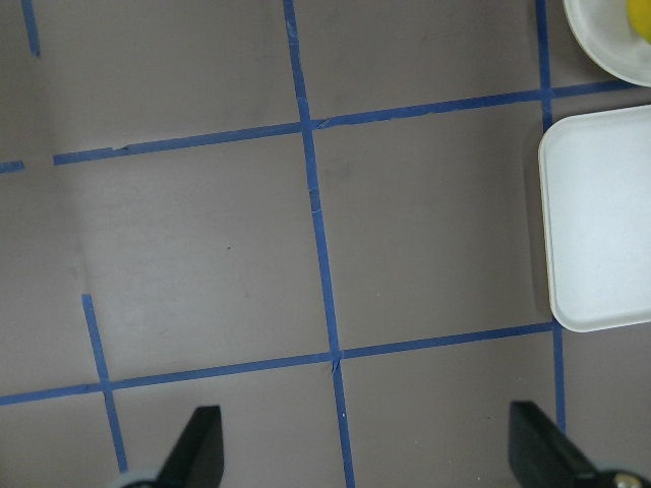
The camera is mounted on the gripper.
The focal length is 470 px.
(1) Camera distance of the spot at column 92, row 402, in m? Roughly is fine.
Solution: Approximately 0.51m.
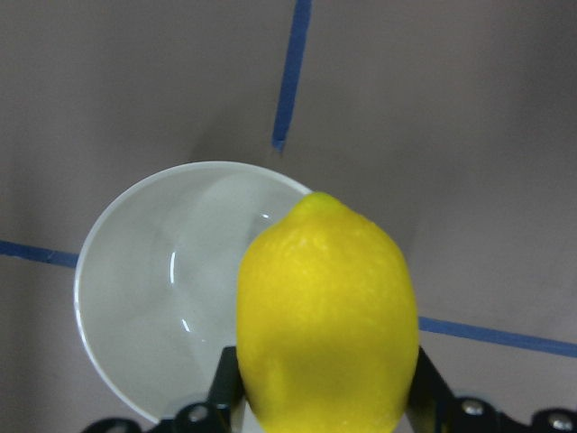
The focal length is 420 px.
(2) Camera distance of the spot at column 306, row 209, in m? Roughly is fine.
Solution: Approximately 0.14m.
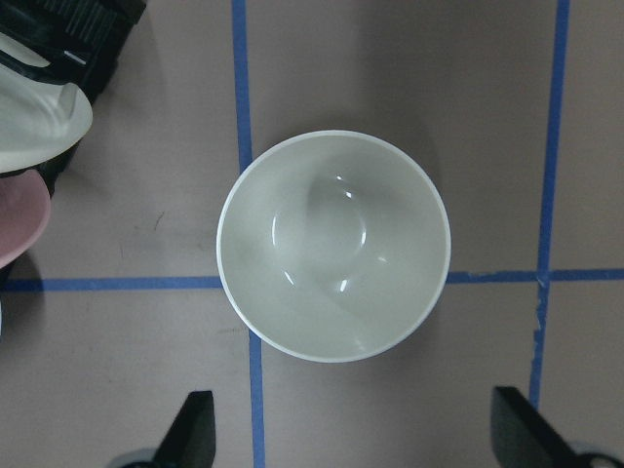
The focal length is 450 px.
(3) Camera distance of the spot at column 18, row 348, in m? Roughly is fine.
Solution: Approximately 0.36m.
